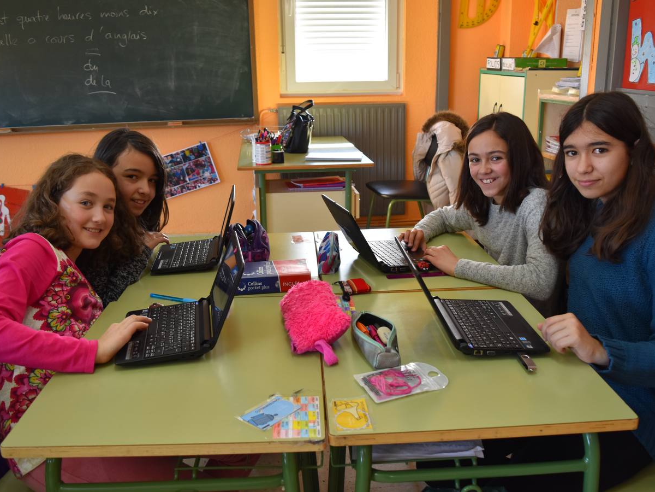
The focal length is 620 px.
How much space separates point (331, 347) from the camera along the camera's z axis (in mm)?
1355

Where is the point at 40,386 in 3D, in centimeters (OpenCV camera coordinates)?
(-64, 31, 140)

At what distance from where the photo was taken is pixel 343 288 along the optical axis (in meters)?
1.68

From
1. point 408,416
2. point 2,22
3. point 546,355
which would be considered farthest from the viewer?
point 2,22

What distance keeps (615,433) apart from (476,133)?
3.42 feet

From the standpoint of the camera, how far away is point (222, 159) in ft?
15.2

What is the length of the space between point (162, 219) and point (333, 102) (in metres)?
1.50

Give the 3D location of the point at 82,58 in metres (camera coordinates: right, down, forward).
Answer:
(-1.66, -1.27, 4.26)

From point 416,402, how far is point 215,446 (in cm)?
36

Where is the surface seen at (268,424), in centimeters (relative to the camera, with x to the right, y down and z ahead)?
(-10, 30, 106)

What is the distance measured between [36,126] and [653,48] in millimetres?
3845

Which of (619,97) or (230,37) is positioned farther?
(230,37)

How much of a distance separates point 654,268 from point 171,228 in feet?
13.0

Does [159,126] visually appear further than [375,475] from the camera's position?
Yes

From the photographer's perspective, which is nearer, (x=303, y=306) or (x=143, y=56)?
(x=303, y=306)

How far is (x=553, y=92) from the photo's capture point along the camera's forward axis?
3.25 m

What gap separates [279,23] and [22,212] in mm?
3164

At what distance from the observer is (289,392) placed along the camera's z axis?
117cm

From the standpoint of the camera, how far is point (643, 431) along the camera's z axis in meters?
1.30

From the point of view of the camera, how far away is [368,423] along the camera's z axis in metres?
1.06

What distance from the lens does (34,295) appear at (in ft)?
4.63

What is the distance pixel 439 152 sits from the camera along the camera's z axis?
11.3 feet

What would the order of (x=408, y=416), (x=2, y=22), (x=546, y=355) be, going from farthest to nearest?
(x=2, y=22), (x=546, y=355), (x=408, y=416)
